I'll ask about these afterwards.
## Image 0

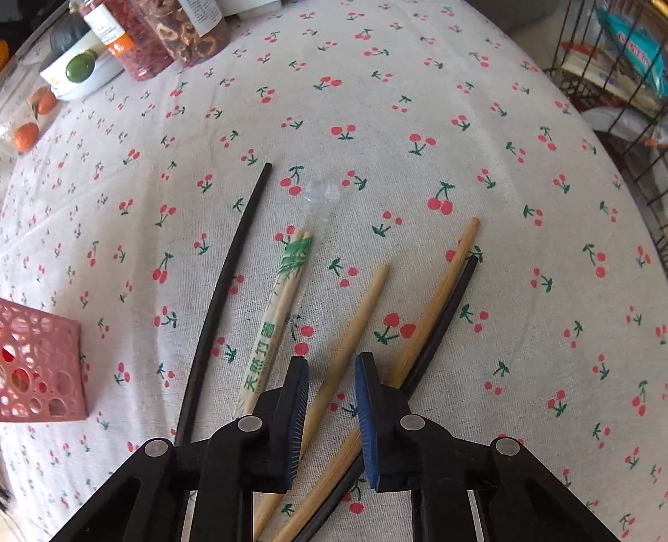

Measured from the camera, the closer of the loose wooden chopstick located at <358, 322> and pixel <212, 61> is the loose wooden chopstick located at <358, 322>.
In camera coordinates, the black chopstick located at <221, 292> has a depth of 14.3 cm.
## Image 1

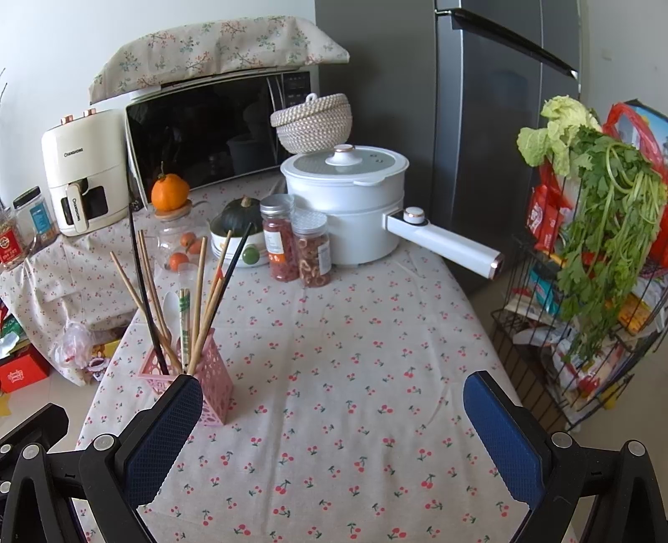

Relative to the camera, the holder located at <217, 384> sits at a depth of 33.5 cm.
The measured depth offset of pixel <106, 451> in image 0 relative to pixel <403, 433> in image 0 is 5.6 cm.
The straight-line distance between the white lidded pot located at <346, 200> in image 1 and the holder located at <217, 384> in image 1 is 33.9 cm.
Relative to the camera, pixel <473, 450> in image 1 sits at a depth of 28.6 cm.
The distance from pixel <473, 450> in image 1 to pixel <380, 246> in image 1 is 39.2 cm.
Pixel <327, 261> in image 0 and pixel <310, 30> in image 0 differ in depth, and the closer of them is pixel <327, 261> in image 0.
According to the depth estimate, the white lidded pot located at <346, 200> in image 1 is 49.5 cm from the camera.
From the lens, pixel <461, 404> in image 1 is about 34.2 cm away.
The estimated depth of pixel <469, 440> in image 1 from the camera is 29.7 cm.
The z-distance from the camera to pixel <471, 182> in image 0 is 14.0 cm.
